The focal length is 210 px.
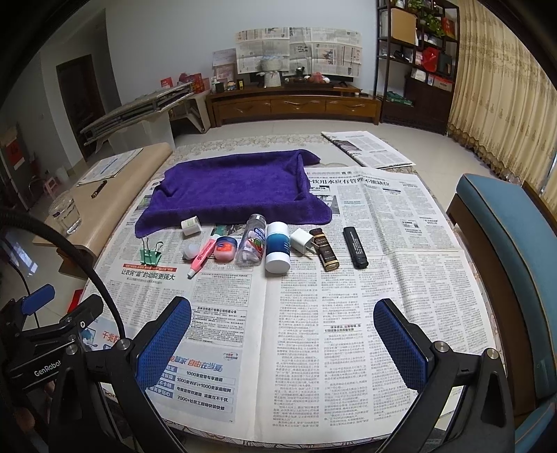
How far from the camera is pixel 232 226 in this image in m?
0.39

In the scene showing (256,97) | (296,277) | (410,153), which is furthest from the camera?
(256,97)

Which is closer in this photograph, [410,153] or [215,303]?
[215,303]

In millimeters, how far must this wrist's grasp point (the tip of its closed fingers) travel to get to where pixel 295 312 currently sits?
159

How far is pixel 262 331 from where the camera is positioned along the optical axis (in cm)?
25.8

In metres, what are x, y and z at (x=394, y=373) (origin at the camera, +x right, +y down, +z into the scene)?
(0.141, 0.170, 0.203)

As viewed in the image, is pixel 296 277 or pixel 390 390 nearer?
pixel 390 390

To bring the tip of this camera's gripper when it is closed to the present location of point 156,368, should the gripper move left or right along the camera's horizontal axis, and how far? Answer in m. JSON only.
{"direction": "left", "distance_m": 0.052}

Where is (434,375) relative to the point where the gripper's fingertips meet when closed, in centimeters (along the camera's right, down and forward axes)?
(5.1, 1.0, -8.2)

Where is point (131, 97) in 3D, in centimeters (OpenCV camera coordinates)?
(-205.8, -190.6, 189.1)

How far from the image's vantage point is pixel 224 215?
377 millimetres

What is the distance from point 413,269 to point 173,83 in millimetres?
2946

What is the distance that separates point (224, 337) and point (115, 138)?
6.233 feet

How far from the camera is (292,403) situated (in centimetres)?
19.4

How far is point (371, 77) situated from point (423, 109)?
72.2cm

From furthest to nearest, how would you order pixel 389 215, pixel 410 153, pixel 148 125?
pixel 410 153
pixel 148 125
pixel 389 215

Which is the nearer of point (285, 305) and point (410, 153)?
point (285, 305)

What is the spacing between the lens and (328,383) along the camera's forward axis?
20.8 cm

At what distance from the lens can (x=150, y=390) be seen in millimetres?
193

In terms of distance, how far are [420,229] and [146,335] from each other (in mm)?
443

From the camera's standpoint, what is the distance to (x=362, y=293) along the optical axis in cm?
28.5

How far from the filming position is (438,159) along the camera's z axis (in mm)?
1492

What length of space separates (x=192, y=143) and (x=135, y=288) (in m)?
1.91

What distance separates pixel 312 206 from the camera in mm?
377

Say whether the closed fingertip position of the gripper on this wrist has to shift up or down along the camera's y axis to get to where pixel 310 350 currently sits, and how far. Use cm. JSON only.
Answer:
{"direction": "down", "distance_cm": 10.2}

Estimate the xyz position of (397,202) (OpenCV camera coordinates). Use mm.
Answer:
(249, -77, 416)

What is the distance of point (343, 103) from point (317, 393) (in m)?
2.34
